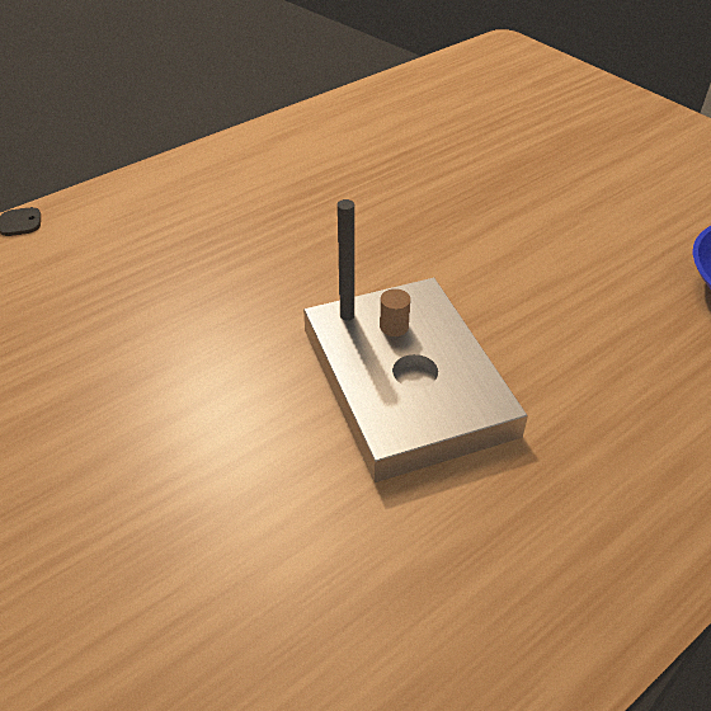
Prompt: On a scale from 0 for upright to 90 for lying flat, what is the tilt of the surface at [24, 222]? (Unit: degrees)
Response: 88

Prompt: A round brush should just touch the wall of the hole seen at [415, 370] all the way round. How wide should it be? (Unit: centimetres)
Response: 2.2

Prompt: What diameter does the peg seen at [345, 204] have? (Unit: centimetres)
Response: 0.8

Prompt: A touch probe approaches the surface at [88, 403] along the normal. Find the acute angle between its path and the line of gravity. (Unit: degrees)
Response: 0

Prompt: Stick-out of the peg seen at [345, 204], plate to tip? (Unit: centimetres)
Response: 6.9

